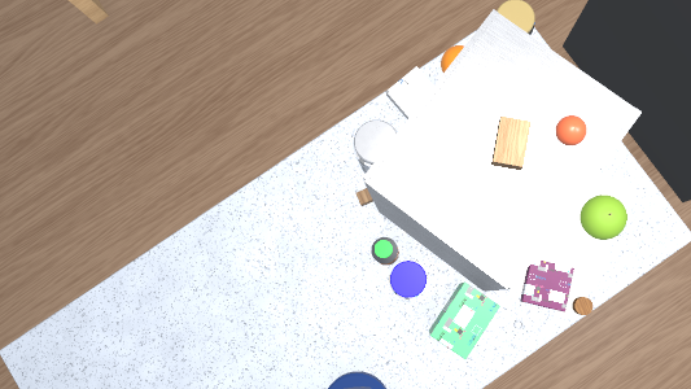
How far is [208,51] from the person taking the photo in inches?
77.32

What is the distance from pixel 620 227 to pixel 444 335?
1.193 feet

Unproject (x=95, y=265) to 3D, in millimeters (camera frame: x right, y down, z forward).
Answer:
(-718, 204, 1899)

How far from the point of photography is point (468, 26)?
6.176 feet

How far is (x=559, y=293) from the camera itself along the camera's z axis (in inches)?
42.67

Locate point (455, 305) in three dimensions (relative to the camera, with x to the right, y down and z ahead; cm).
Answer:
(17.4, 17.5, 99.0)

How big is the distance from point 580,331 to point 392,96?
3.134 ft

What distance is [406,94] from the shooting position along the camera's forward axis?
3.850 ft

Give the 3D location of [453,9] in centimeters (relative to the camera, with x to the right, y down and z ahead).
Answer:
(32.4, -55.4, 189.6)

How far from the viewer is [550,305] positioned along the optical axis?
108.3 centimetres

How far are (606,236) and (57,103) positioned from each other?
1640 millimetres

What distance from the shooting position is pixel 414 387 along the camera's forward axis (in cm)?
111.6

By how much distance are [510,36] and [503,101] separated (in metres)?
0.093

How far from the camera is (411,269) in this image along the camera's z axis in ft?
3.328

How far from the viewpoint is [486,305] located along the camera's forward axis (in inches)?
38.75

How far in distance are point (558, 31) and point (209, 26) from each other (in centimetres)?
104.7

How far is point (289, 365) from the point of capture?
3.765 feet

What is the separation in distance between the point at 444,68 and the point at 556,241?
0.377 metres
